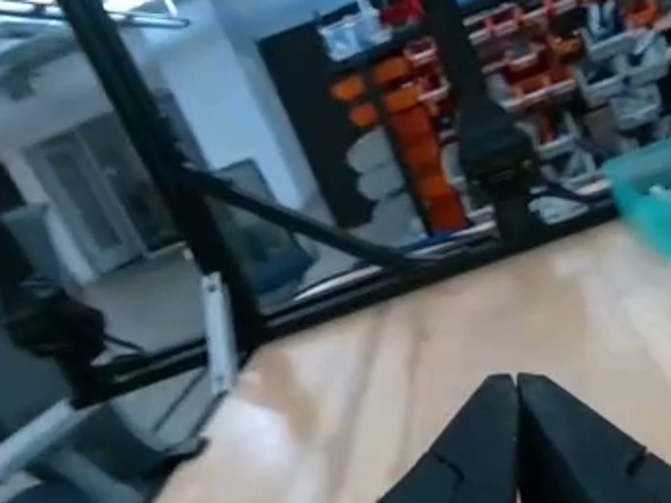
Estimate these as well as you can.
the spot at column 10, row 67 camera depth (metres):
5.241
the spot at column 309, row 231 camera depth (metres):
0.783
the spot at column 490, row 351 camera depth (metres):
0.532
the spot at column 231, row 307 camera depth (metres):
0.820
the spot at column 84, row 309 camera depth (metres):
0.910
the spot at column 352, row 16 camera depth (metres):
3.168
